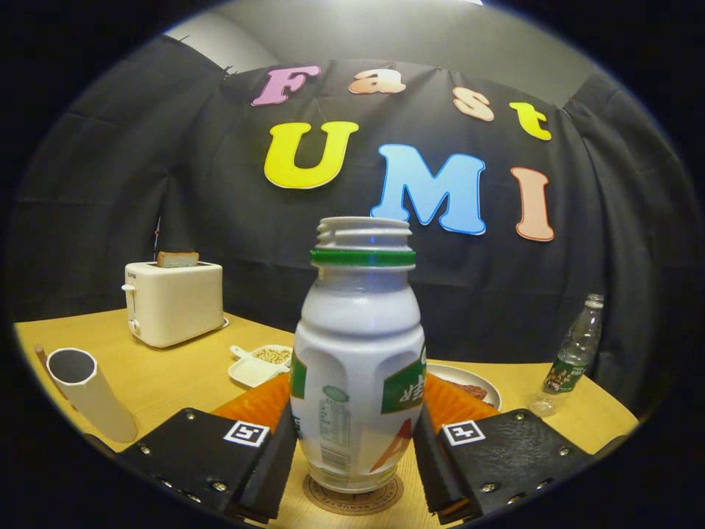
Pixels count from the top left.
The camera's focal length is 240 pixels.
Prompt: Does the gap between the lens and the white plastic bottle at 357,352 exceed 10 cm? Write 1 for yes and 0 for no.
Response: 0

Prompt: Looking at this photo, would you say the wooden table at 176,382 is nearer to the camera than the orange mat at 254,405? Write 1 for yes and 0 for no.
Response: 0

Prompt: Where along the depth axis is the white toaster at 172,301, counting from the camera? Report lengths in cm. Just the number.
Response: 35.0

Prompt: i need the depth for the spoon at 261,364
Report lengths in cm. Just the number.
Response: 32.7

